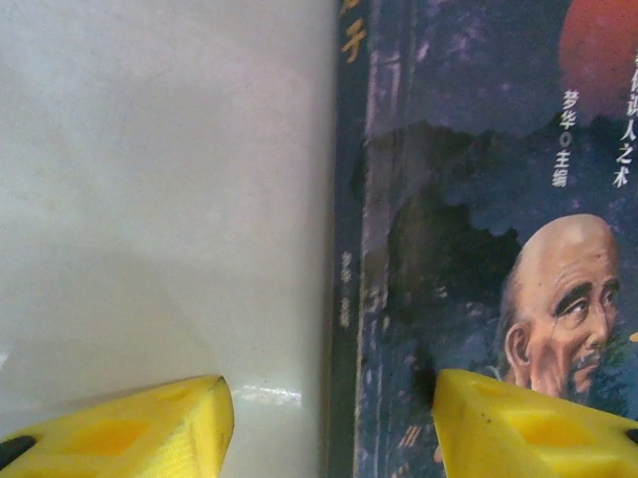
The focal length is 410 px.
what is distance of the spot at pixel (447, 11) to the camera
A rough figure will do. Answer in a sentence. The distance between the lens and the spot at pixel (447, 11) is 3 inches.
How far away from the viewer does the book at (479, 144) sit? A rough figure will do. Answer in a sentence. Measured from the camera, the book at (479, 144) is 3 inches away.
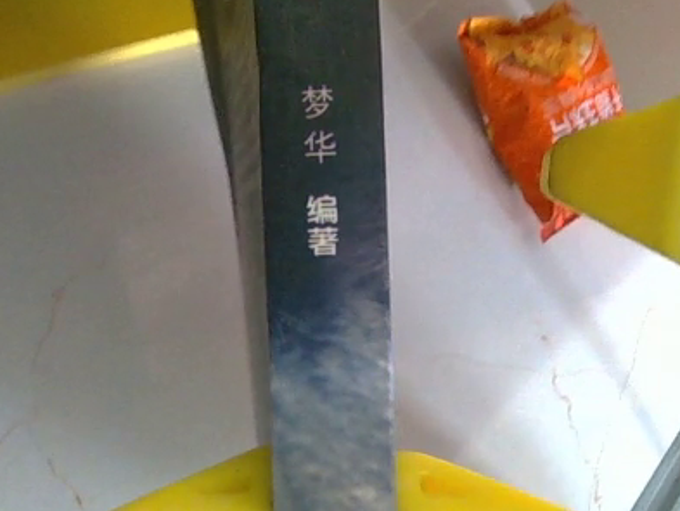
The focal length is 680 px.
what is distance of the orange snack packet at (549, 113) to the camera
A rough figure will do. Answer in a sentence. The distance between the lens and the orange snack packet at (549, 113) is 16 inches.
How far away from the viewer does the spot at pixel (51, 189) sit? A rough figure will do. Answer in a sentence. Measured from the camera, the spot at pixel (51, 189) is 11 inches away.
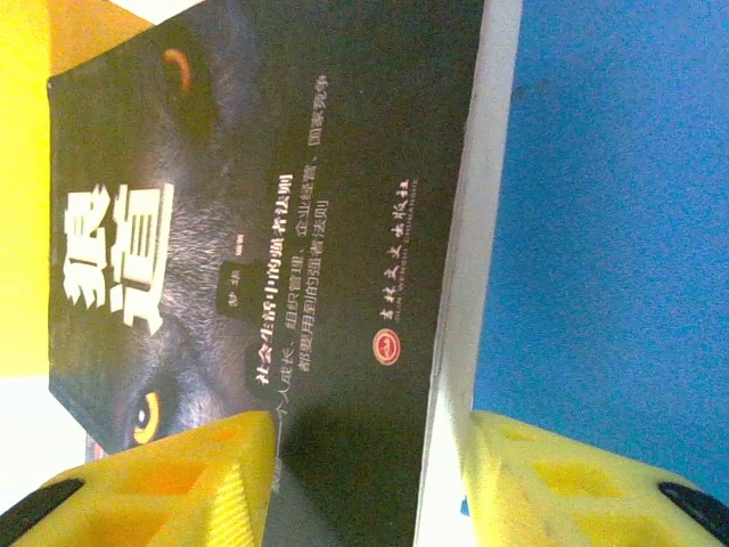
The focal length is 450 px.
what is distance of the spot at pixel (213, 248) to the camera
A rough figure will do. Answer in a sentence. The distance between the lens and the spot at pixel (213, 248) is 5 inches.
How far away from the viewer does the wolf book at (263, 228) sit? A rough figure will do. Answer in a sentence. Measured from the camera, the wolf book at (263, 228) is 4 inches away.
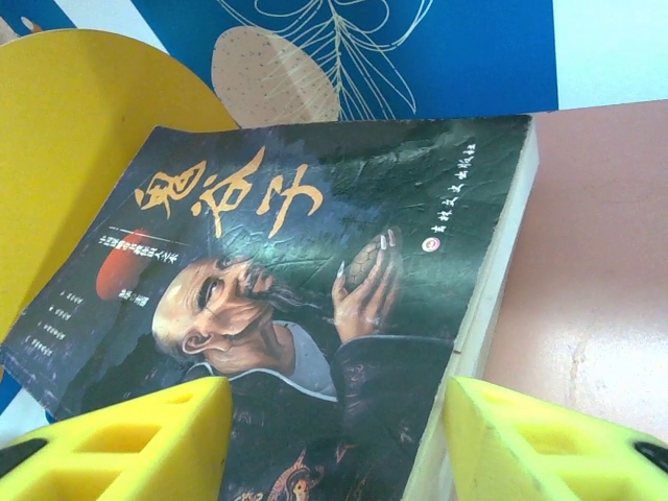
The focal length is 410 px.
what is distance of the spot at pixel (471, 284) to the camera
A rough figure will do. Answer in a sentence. The distance between the lens and the spot at pixel (471, 284) is 4 inches.
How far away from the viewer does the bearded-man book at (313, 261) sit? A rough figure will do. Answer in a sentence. Measured from the camera, the bearded-man book at (313, 261) is 6 inches away.
